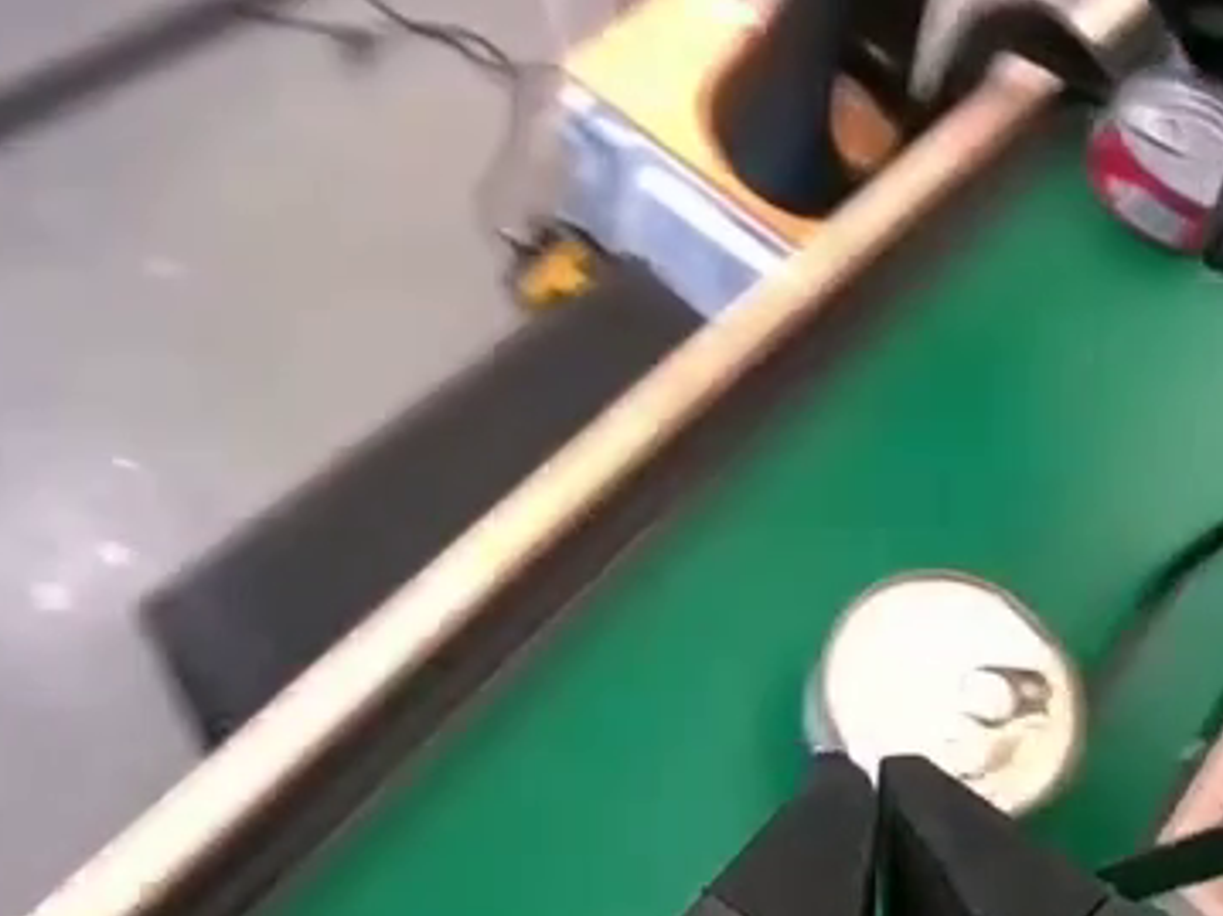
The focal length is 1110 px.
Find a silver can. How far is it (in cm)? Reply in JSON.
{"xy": [945, 679], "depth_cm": 35.9}
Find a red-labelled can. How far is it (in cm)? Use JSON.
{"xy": [1163, 141], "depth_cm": 50.9}
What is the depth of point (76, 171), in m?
1.308
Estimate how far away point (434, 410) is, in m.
0.748
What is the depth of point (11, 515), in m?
1.142
